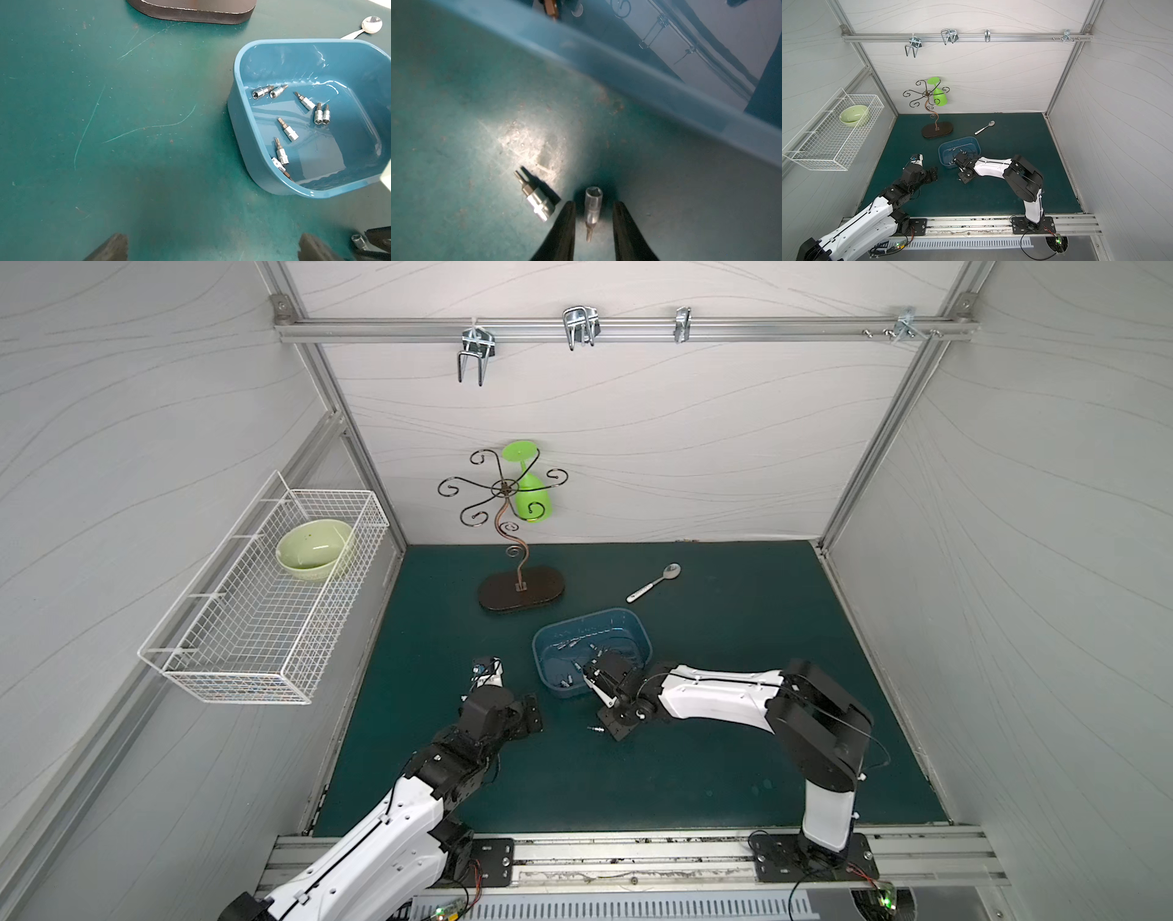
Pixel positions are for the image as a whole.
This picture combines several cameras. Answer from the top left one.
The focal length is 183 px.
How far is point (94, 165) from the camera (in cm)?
17.8
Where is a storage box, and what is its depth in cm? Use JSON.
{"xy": [238, 67], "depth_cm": 17.8}
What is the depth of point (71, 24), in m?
0.232
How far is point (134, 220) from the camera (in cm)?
16.8
